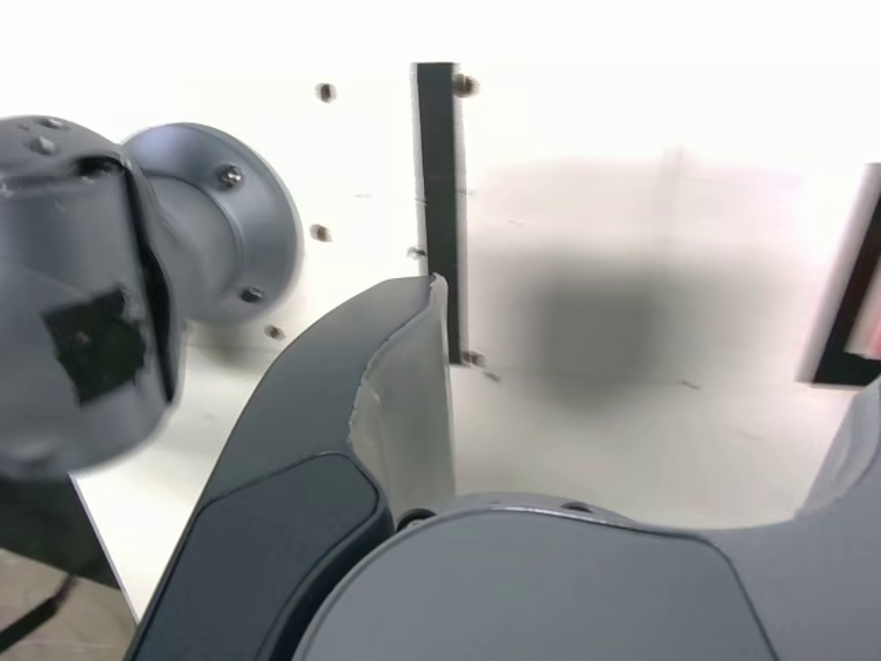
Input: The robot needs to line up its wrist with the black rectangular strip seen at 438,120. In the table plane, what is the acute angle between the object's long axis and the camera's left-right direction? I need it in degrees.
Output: 87
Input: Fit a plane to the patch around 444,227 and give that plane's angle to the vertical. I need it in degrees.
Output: 89
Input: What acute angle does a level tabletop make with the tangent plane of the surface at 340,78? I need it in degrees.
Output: 0
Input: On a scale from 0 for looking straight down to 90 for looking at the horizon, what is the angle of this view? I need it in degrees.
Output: 30
